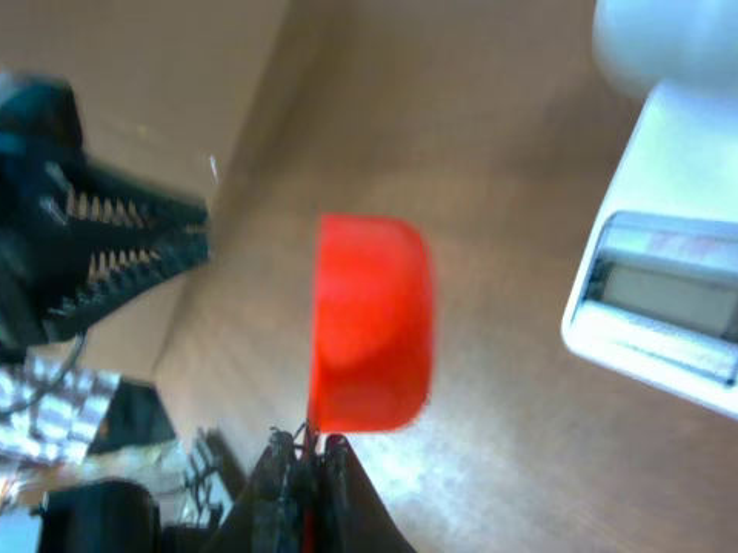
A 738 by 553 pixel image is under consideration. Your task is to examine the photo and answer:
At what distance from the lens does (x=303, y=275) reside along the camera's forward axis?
0.508 metres

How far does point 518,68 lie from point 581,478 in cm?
26.1

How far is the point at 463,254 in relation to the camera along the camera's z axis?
336 millimetres

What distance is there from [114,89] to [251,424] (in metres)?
0.591

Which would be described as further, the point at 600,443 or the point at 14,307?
the point at 600,443

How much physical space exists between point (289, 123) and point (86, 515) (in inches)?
20.94

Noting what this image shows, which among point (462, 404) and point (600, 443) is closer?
point (600, 443)

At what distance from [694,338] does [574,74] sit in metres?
0.181

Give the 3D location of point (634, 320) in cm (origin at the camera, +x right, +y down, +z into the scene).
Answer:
(11.0, 1.8, 22.0)

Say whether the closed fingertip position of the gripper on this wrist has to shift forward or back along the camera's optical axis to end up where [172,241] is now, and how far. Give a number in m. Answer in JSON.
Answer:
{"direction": "forward", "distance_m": 0.132}

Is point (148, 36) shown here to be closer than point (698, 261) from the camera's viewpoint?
No

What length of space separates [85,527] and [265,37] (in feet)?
2.646

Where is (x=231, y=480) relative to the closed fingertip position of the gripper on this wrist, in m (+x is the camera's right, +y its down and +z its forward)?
(-0.123, 0.162, 0.375)

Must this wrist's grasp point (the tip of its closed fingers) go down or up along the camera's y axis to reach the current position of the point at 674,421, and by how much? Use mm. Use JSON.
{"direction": "down", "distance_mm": 24}

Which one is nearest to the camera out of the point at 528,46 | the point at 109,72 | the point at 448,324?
the point at 448,324

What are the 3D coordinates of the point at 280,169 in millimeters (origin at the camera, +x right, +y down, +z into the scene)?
(-119, -142, 657)

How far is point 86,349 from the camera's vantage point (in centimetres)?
80.7

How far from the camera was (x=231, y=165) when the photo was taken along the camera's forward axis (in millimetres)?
852

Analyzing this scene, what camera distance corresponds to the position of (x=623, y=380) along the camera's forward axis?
0.233m

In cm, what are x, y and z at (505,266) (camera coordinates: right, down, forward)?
(8.0, -0.6, 30.6)

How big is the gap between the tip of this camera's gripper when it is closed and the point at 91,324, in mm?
161

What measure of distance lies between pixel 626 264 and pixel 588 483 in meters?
0.098

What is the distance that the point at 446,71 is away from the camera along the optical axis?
41.9 centimetres

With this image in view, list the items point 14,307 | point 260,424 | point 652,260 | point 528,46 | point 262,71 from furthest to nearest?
point 262,71, point 260,424, point 528,46, point 652,260, point 14,307

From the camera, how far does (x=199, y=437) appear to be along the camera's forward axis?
557 mm

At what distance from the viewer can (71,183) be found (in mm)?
205

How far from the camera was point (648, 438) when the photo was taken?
0.218 metres
